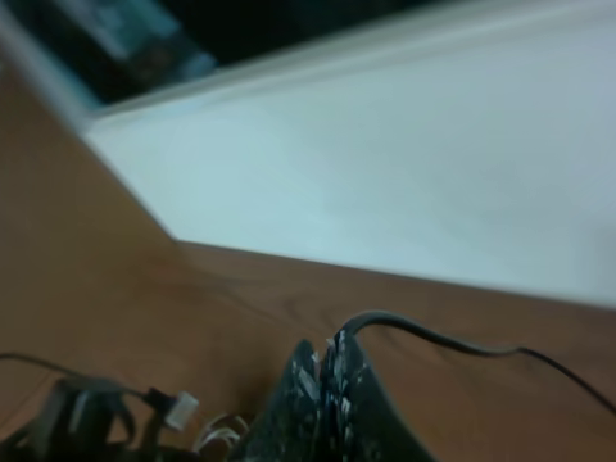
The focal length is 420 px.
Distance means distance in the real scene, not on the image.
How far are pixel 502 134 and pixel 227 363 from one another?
1.799ft

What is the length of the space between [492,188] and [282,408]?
1.521 ft

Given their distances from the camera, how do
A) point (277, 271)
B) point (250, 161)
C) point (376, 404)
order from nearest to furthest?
point (376, 404) → point (250, 161) → point (277, 271)

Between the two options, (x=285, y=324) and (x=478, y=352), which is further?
(x=285, y=324)

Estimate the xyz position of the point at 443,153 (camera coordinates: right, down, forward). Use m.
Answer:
(0.154, -0.088, 0.470)

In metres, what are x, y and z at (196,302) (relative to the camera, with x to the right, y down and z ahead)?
(-0.231, 0.148, 0.875)

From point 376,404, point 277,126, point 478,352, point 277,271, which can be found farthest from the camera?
point 277,271

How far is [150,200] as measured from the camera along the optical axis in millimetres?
1029

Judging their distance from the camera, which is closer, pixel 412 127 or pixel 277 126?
pixel 412 127

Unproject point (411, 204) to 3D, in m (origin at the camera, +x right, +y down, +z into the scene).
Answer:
(0.139, -0.035, 0.557)

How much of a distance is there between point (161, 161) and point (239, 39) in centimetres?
35.3

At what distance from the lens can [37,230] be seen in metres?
0.927

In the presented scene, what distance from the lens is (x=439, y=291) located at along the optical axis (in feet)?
2.020

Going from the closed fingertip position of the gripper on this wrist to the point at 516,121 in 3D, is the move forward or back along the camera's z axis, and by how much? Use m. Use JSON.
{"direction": "forward", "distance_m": 0.303}

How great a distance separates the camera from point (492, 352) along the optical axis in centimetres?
51.3

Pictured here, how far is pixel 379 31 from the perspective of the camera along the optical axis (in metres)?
0.407

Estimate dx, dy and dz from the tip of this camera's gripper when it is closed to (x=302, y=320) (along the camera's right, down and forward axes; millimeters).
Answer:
(-11, 115, 606)

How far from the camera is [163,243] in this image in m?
1.140

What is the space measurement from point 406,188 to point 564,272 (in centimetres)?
22.0

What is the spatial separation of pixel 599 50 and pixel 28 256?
3.444 feet

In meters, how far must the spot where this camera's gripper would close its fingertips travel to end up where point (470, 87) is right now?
0.381

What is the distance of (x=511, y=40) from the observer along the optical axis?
13.69 inches

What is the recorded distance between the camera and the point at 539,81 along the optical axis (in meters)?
0.360

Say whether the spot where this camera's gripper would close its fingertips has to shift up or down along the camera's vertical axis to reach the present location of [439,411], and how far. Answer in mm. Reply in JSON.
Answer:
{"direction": "down", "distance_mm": 182}

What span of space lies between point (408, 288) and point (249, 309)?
304mm

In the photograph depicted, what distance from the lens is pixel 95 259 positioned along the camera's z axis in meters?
1.024

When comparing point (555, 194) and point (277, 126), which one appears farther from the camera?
point (277, 126)
